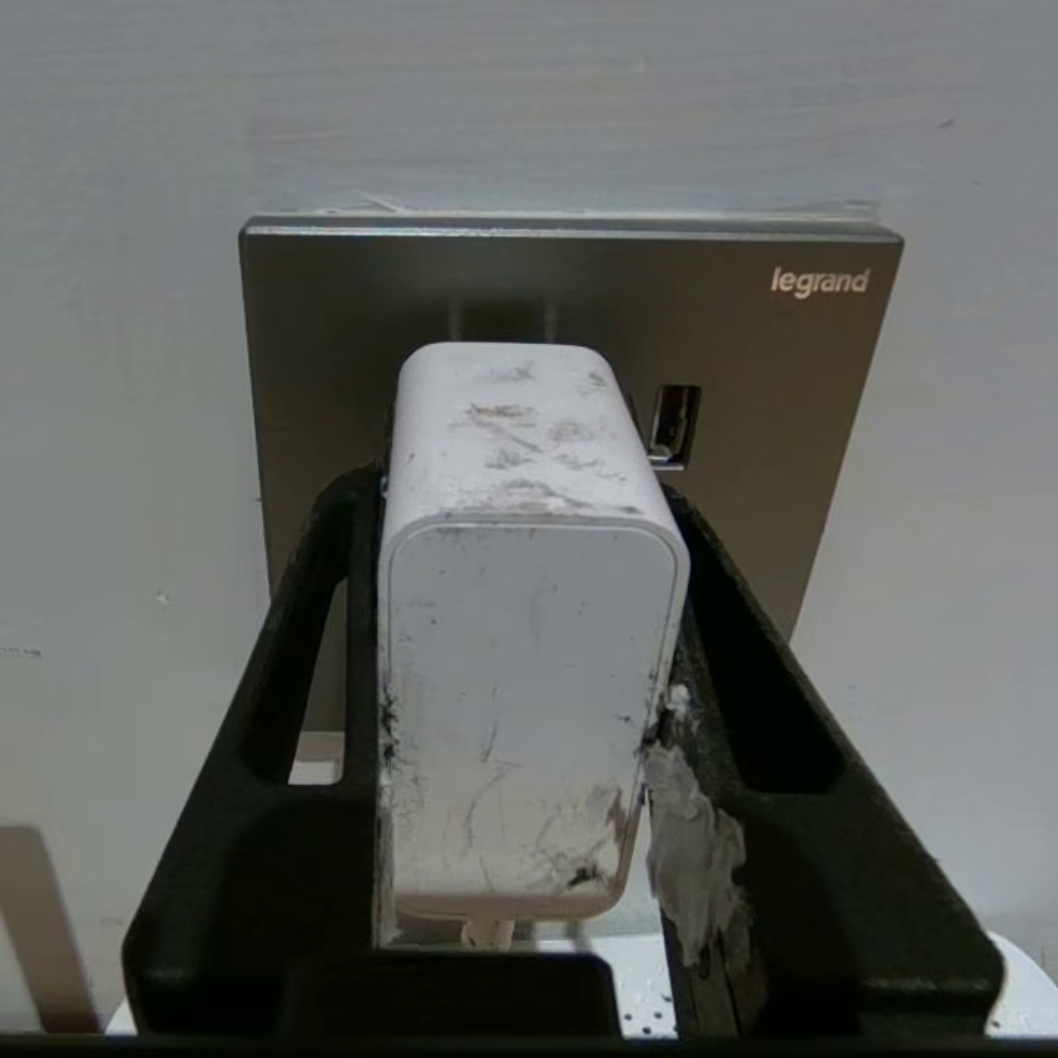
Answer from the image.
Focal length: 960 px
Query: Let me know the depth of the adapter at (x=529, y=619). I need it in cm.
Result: The depth is 9.4 centimetres.
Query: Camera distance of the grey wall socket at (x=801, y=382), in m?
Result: Maybe 0.141 metres.
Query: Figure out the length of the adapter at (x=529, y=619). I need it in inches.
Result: Approximately 2.8 inches.
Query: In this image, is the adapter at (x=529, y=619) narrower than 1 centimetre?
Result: No.
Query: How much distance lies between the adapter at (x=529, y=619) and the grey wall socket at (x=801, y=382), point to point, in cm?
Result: My estimate is 7.2 centimetres.
